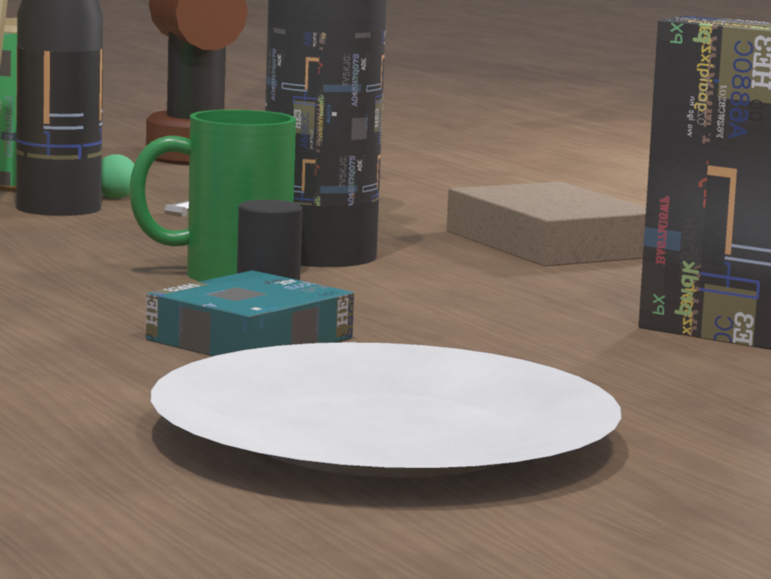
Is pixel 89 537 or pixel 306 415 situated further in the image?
pixel 306 415

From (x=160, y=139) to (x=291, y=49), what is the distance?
106 millimetres

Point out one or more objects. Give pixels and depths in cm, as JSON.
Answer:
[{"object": "mug", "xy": [220, 182], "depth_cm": 140.5}, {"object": "ball", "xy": [116, 176], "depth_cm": 167.4}]

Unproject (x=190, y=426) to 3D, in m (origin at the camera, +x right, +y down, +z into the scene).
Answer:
(-0.088, 0.062, 1.046)

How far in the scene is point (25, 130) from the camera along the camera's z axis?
1612 millimetres

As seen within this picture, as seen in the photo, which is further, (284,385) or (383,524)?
(284,385)

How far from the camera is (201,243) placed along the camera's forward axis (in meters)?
1.420

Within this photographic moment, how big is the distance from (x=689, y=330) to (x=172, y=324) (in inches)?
11.82

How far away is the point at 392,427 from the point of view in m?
1.106

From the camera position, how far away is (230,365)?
1163 mm

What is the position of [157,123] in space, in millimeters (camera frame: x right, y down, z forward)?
(-182, -133, 1849)

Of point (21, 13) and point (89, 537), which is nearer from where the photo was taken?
point (89, 537)

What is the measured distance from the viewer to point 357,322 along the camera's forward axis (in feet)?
4.383

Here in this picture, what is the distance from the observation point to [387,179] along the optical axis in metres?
1.821

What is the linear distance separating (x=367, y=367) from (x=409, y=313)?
0.593 ft

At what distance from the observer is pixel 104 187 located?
5.505ft

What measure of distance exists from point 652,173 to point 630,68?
1.298 metres

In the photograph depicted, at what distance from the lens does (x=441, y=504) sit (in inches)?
39.54
